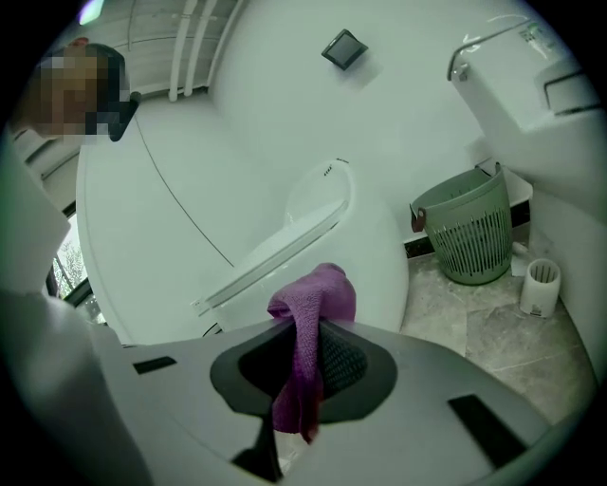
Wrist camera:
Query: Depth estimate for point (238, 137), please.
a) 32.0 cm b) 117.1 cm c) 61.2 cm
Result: b
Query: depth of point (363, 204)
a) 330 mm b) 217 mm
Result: a
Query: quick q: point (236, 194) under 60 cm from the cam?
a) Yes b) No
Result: b
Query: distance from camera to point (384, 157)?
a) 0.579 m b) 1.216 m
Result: a
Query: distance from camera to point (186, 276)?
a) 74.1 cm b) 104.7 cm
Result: a
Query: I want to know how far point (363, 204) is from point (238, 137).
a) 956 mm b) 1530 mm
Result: b
